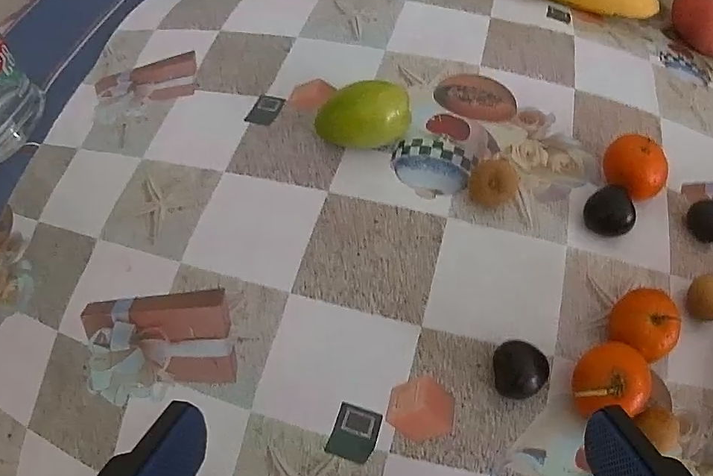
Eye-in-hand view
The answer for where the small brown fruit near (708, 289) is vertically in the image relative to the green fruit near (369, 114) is down.
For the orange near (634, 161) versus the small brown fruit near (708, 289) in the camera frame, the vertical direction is up.
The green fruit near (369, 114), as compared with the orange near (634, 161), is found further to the left in the image.
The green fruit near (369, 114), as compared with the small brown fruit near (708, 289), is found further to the left in the image.
